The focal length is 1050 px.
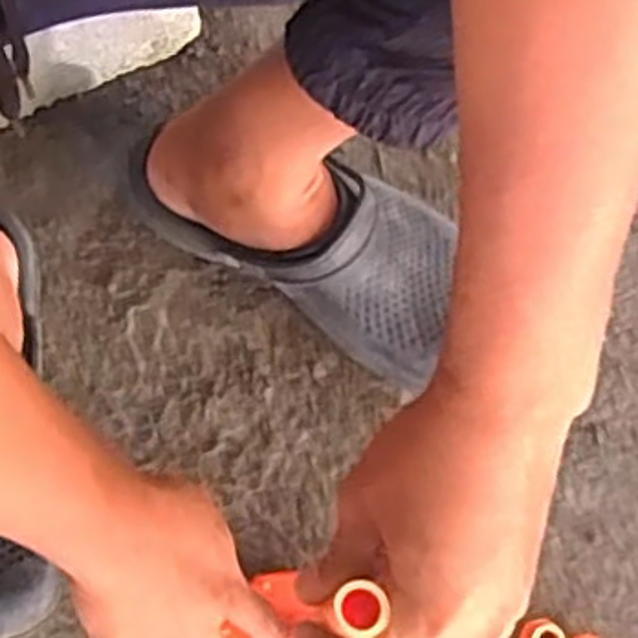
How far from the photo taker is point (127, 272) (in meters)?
0.753

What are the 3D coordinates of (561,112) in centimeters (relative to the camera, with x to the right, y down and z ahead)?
(7.5, -6.5, 33.3)

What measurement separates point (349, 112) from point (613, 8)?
10.65 inches

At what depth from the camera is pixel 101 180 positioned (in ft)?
2.540

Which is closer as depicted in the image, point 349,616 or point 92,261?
point 349,616

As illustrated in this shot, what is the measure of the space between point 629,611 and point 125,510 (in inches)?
15.21

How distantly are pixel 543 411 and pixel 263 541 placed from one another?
350 mm

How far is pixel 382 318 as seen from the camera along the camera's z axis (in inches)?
27.55

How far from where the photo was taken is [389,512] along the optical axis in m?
0.403

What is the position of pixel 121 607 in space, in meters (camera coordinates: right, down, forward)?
(-0.097, 0.140, 0.514)

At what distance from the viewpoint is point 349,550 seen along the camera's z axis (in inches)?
17.25

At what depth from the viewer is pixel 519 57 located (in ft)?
1.081

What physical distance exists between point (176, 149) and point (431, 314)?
0.201 m

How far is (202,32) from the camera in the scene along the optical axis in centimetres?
81.0

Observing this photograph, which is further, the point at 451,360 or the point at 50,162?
the point at 50,162

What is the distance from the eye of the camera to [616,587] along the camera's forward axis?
722mm

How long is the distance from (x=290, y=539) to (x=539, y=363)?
1.196 ft

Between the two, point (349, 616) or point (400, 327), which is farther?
point (400, 327)

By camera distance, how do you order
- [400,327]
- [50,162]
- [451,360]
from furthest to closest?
[50,162], [400,327], [451,360]

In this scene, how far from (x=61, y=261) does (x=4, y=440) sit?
376 millimetres

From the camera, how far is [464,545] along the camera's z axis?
0.394 metres

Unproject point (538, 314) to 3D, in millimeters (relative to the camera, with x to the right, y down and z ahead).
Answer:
(74, -2, 371)

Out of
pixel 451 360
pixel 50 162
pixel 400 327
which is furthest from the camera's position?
pixel 50 162
